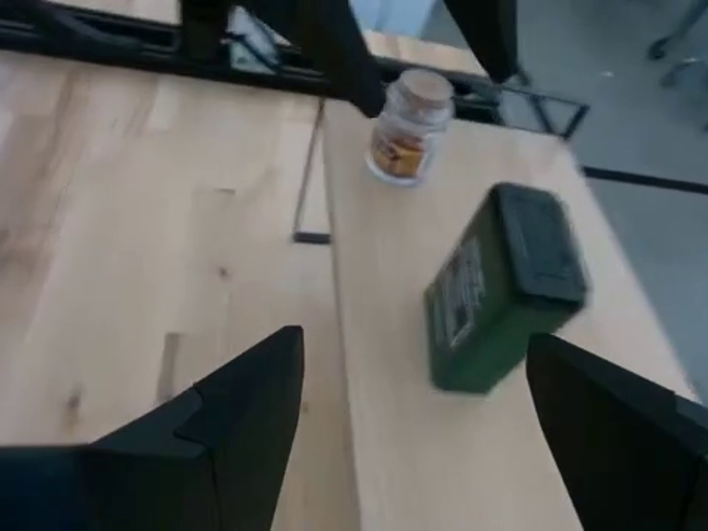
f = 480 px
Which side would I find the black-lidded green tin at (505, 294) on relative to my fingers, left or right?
right
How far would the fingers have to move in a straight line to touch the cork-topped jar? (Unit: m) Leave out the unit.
0.191
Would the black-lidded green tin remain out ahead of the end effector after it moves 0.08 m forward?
no
